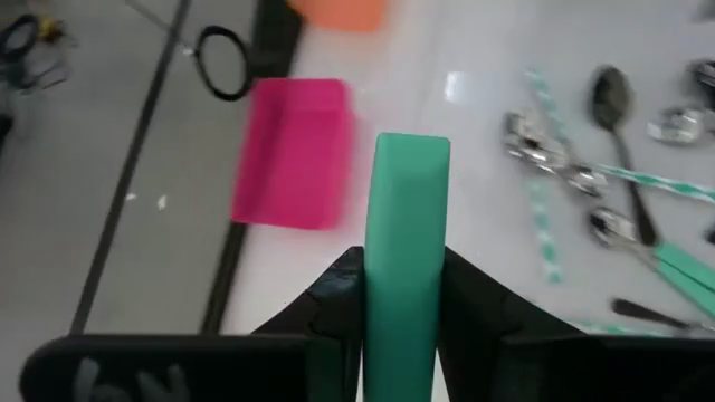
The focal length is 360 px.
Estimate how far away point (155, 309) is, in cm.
147.2
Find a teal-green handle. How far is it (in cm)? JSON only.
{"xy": [410, 169], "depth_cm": 8.3}
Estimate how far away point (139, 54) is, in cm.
176.7
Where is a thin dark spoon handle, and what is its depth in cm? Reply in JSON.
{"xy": [623, 307], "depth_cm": 37.6}
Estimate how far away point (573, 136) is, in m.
0.42
